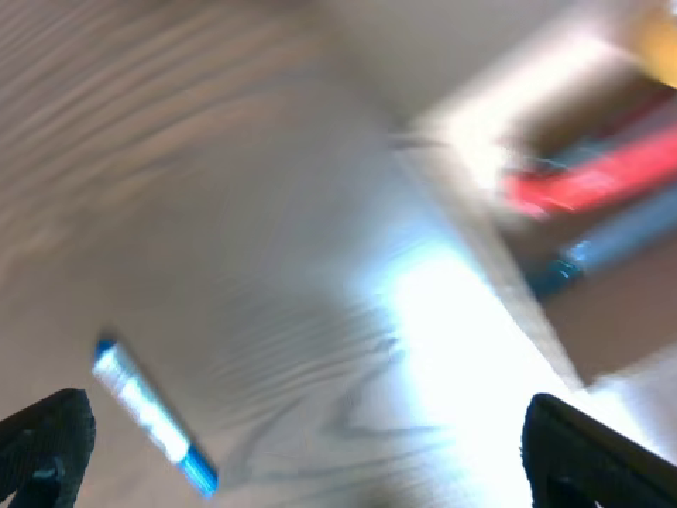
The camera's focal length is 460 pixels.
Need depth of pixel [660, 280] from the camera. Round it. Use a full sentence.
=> Looking through the camera, pixel [660, 280] is about 26 cm away.
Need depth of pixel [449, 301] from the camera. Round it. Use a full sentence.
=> Looking through the camera, pixel [449, 301] is about 30 cm away.
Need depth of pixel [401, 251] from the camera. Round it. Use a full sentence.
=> Looking through the camera, pixel [401, 251] is about 29 cm away.
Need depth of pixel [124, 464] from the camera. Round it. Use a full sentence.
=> Looking through the camera, pixel [124, 464] is about 35 cm away.
